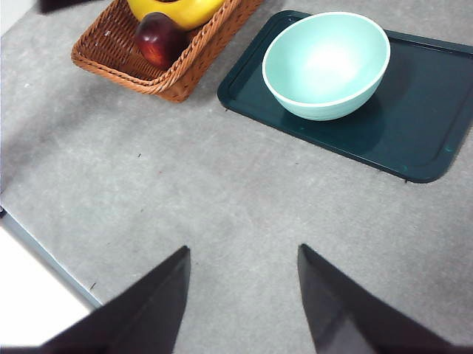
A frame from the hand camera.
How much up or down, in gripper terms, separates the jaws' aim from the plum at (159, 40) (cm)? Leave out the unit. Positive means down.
-7.9
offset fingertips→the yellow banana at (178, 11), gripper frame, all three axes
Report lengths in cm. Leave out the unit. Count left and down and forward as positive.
[8.5, -11.6, 39.0]
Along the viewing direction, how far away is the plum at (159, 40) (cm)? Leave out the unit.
40.6
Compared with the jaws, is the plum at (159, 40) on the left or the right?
left
